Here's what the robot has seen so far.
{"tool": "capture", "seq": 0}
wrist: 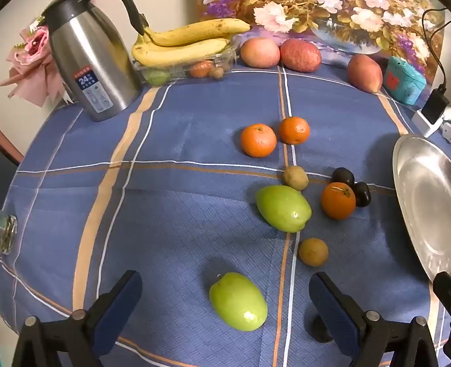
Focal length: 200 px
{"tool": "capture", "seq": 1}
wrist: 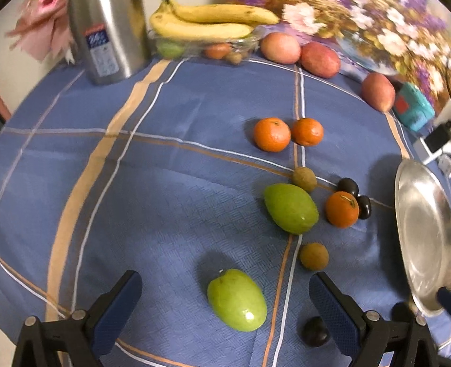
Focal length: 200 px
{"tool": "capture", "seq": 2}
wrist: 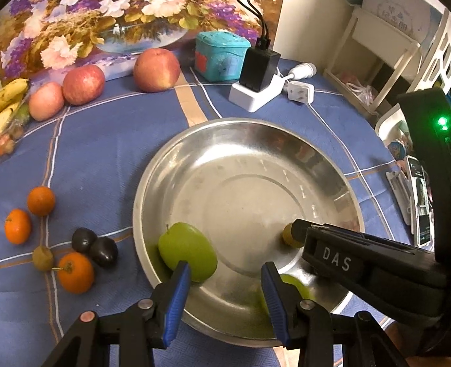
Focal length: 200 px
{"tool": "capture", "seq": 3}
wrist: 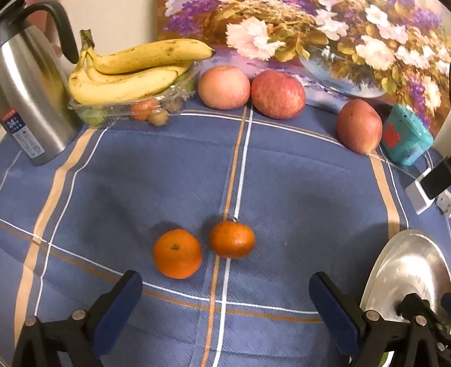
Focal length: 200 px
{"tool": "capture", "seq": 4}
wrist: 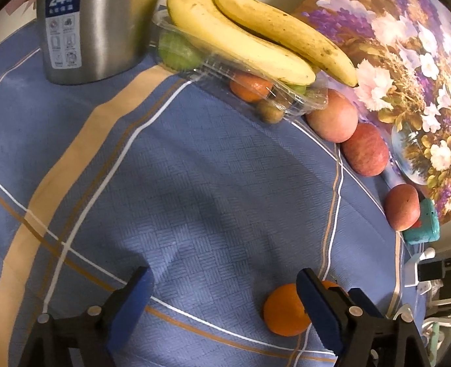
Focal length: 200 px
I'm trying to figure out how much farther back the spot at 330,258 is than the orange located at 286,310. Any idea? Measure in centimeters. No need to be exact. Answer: 6 cm
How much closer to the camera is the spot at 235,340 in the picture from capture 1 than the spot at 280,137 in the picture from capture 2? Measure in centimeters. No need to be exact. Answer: 11 cm
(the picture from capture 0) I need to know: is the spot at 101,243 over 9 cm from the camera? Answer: Yes
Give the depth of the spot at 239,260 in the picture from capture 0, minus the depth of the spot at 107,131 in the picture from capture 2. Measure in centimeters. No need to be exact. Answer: -6 cm
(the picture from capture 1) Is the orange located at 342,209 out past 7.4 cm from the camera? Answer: Yes
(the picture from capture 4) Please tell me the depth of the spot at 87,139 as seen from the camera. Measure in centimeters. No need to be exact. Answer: 12 cm
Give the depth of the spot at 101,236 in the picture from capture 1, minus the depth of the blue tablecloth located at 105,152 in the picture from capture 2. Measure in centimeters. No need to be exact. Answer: -5 cm
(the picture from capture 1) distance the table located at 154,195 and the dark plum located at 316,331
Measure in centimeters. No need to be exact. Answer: 19 cm
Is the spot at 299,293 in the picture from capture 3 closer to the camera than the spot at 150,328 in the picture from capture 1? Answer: No
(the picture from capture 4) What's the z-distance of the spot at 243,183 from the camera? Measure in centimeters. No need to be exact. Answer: 16 cm
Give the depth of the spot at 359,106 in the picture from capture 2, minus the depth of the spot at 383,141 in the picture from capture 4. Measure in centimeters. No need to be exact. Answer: 22 cm
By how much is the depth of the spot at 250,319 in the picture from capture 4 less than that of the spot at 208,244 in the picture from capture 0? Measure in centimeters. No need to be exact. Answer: 6 cm
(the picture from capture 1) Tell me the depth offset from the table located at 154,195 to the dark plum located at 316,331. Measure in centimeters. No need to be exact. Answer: -6 cm
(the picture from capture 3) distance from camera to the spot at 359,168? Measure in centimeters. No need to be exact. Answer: 24 cm
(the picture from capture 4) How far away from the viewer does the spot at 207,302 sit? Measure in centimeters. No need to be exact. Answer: 11 cm
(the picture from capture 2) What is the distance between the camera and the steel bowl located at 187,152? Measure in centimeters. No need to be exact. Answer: 21 cm
